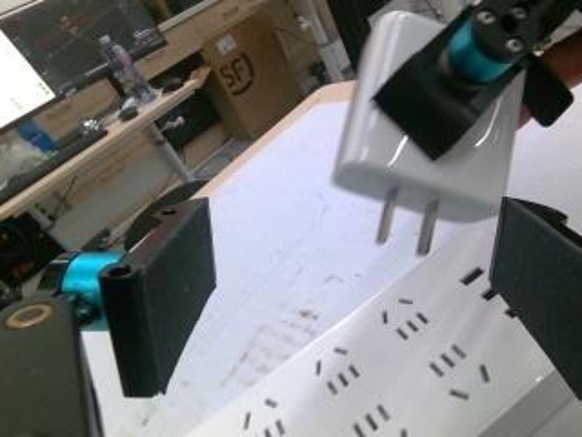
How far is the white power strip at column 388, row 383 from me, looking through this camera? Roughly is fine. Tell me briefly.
The white power strip at column 388, row 383 sits 0.17 meters from the camera.
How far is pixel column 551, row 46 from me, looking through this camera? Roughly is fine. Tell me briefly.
Pixel column 551, row 46 sits 0.15 meters from the camera.
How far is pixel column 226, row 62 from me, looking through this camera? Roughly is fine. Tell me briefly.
Pixel column 226, row 62 sits 2.44 meters from the camera.
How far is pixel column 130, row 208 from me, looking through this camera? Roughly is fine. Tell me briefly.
Pixel column 130, row 208 sits 1.95 meters from the camera.
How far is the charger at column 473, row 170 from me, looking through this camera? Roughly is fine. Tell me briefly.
The charger at column 473, row 170 sits 0.11 meters from the camera.
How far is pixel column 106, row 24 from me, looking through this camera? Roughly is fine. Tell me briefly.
Pixel column 106, row 24 sits 1.61 meters from the camera.
